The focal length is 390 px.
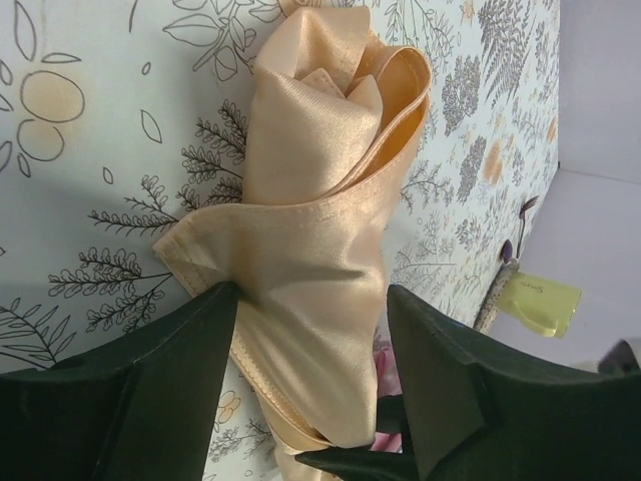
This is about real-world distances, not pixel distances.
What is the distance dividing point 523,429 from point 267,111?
0.10 m

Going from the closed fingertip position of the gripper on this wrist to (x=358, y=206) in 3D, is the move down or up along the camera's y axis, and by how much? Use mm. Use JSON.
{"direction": "up", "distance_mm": 30}

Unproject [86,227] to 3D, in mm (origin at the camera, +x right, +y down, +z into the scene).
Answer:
(-59, -4, 102)

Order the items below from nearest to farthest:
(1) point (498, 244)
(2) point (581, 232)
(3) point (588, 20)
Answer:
1. (3) point (588, 20)
2. (1) point (498, 244)
3. (2) point (581, 232)

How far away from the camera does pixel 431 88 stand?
0.23 metres

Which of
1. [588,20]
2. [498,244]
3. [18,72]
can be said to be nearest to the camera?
[18,72]

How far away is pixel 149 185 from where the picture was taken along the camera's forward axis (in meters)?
0.11

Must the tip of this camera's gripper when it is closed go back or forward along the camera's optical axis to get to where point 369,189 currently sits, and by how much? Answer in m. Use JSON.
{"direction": "back", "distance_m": 0.019}

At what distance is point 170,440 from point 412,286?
0.869 ft

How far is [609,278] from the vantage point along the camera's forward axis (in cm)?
76.2

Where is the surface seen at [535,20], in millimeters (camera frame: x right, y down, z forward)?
(202, -202, 351)

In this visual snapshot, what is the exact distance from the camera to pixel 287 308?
0.14m

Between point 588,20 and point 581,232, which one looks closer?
point 588,20

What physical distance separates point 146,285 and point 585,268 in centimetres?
89.7

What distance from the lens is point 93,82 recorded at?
0.303 ft

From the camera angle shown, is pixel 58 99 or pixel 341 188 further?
pixel 341 188

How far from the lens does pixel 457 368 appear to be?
0.255 feet

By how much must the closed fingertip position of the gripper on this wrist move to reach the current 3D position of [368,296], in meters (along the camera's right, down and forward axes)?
(0.023, 0.002, 0.003)

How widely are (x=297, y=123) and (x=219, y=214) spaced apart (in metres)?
0.04

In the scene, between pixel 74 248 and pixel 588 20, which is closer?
pixel 74 248

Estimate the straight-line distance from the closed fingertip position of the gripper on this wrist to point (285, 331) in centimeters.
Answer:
1.8

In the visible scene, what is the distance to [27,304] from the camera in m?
0.10

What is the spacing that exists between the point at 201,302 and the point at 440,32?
0.20 metres

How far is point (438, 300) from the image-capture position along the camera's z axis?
40.9cm

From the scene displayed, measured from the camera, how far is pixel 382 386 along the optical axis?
271 mm

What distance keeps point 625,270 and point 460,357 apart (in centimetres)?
88.5

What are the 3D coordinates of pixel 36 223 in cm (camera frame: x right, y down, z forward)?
(-6.6, -0.5, 9.3)
